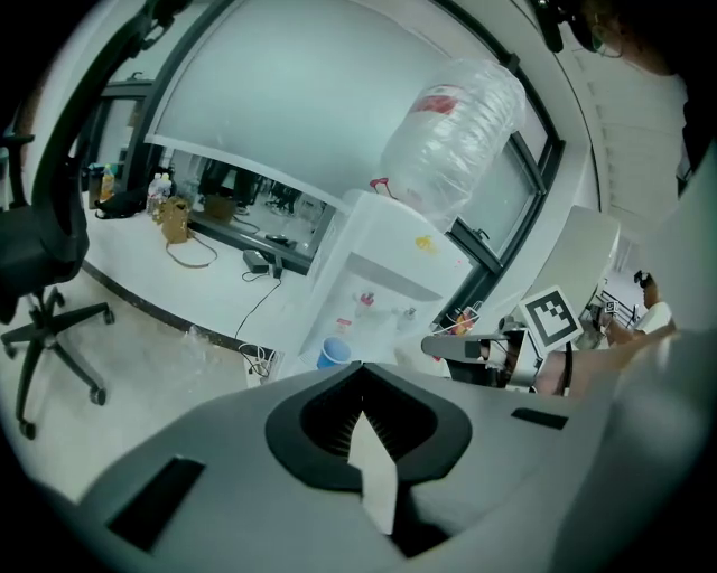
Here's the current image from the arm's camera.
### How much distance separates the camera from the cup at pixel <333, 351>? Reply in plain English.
The distance between the camera and the cup at pixel <333, 351> comes out to 37.2cm.

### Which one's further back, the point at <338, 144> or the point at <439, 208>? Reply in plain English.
Of the pair the point at <338, 144> and the point at <439, 208>, the one farther out is the point at <338, 144>.

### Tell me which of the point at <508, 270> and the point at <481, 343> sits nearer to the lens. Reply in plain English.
Of the two, the point at <508, 270> and the point at <481, 343>, the one nearest the camera is the point at <481, 343>.

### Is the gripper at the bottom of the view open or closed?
I can't tell for sure

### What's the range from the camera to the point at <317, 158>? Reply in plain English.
The point at <317, 158> is at a depth of 69.0cm.

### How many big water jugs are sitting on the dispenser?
One

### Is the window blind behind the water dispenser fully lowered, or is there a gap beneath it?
The blind is mostly lowered, with a gap beneath it where the glass shows.

